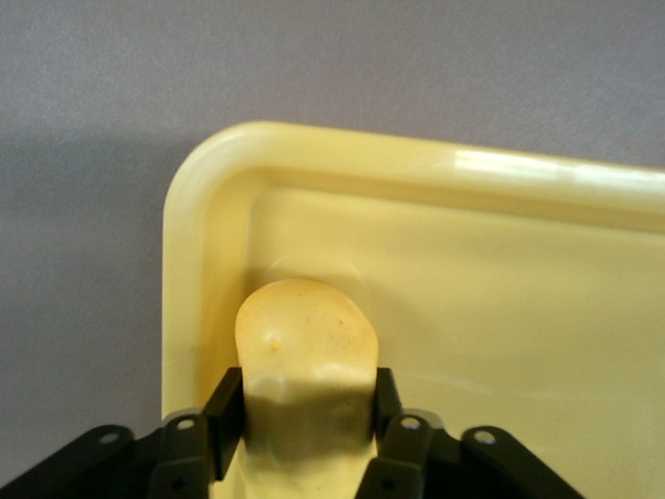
Prompt: What's the front-to-back distance from the spot at <160, 76> to the spot at <576, 434>, relative to the camera? Roughly is fine. Reply in plain English.
Response: Just about 3 cm.

Prompt: What's the front-to-back distance from the spot at <474, 456> to the spot at <160, 143>, relative to the camera? Roughly is fine. Reply in plain English.
Response: Just about 7 cm.

Prompt: What's the front-to-back distance from the spot at <505, 481> to the spot at <315, 202>, relative to the camera? Roughly is fine. Reply in plain English.
Response: Just about 8 cm.

Prompt: dist the spot at <160, 143> to the spot at <315, 202>? Roughly is fine. Reply in plain English.
Response: Roughly 7 cm.

